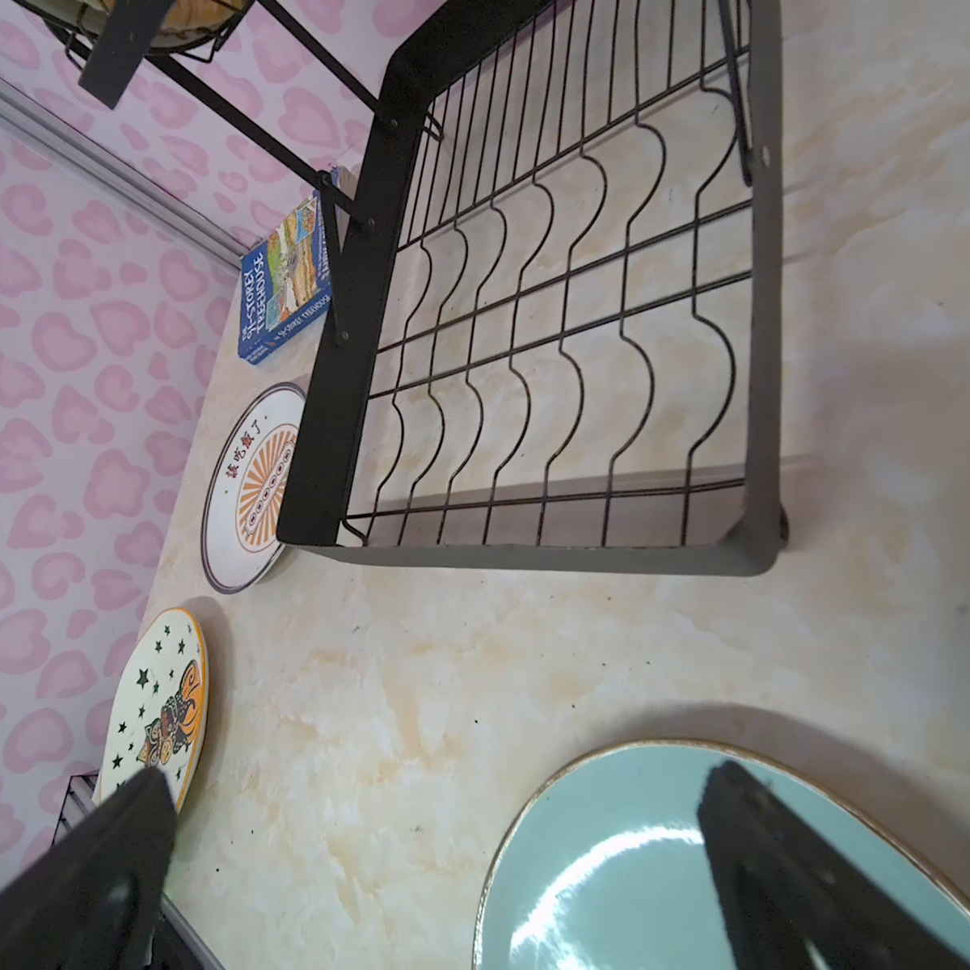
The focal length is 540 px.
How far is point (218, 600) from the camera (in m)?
0.556
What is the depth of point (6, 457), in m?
0.671
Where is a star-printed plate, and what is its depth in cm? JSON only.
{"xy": [164, 696], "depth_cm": 56.2}
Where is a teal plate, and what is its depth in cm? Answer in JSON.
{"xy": [625, 875], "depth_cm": 22.0}
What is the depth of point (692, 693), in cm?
23.0
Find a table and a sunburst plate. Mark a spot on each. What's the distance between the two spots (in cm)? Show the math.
Table: pixel (500, 655), depth ≈ 30.1 cm
Sunburst plate: pixel (248, 487), depth ≈ 56.8 cm
Gap in the image plane ≈ 24.5 cm
Depth gap = 56.8 - 30.1 = 26.7 cm
Total distance = √(gap in the image plane² + depth gap²) = √(24.5² + 26.7²) = 36.2 cm
